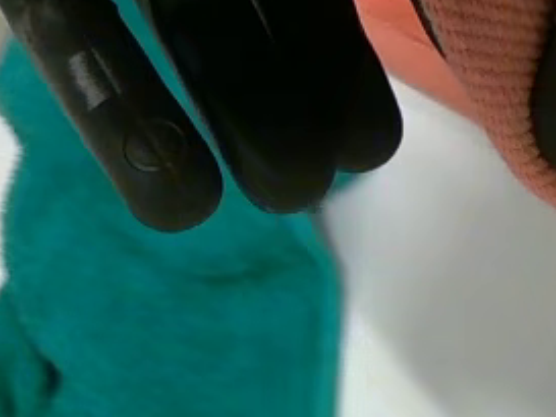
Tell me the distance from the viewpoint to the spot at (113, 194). 0.341 m
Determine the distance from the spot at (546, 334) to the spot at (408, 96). 0.106 m
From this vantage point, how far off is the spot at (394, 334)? 0.247 m
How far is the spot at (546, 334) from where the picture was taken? 0.206 m
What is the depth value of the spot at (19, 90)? 0.380 m
